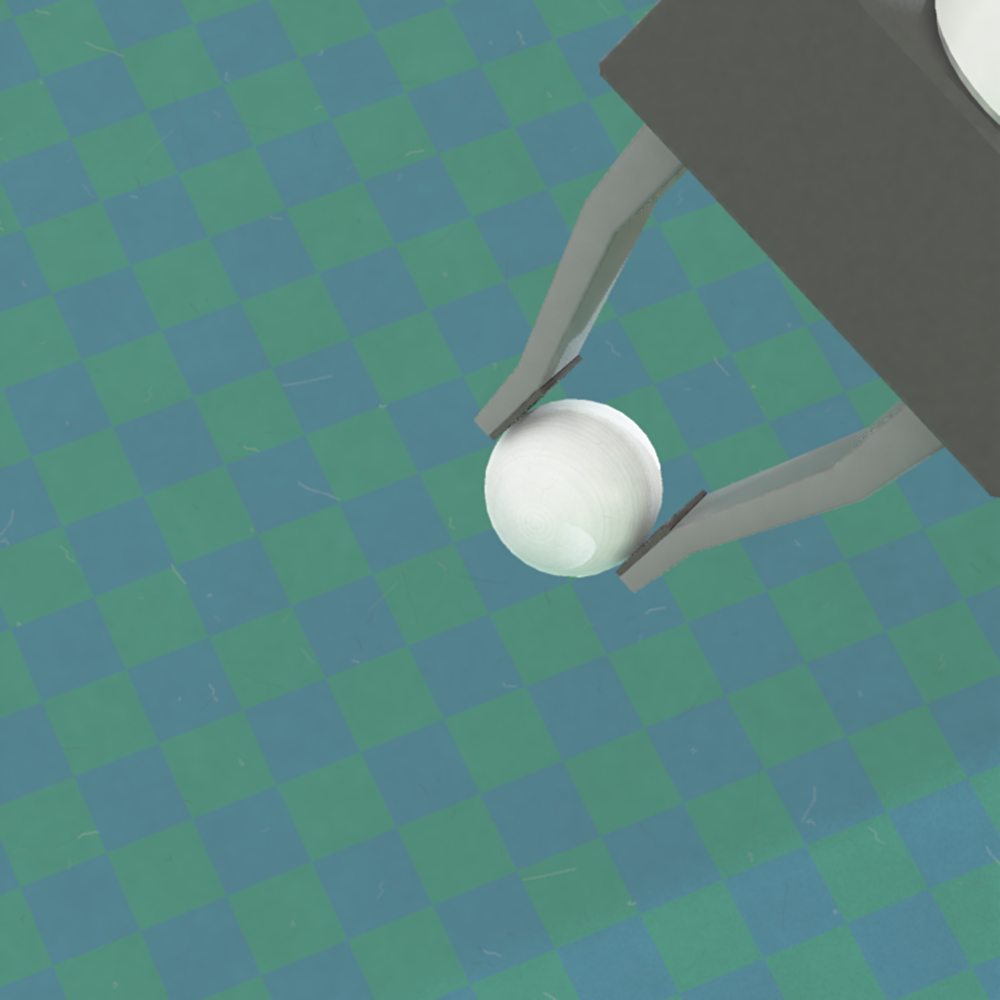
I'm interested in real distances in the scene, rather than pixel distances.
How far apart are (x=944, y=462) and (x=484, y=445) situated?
0.257 meters

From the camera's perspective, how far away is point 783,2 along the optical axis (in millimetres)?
775

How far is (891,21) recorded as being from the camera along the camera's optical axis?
0.767 metres

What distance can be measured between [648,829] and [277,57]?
544mm

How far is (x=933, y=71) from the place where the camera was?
76.7 cm

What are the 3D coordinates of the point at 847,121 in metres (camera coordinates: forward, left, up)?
(0.779, -0.074, 0.080)

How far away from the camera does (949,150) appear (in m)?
0.771

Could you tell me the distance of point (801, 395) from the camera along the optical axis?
81.43 inches

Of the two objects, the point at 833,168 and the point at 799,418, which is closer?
the point at 833,168

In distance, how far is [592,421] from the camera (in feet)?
2.856

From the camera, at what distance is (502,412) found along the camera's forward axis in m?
0.871

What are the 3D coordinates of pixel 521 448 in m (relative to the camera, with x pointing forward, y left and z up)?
(0.870, -0.005, 0.012)

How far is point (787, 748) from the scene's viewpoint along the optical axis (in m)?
1.960

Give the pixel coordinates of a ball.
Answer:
(573, 488)

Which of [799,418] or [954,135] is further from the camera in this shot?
[799,418]

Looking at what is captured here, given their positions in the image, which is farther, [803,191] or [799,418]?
[799,418]

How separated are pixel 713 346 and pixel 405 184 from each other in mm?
208

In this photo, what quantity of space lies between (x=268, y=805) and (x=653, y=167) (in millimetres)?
1154
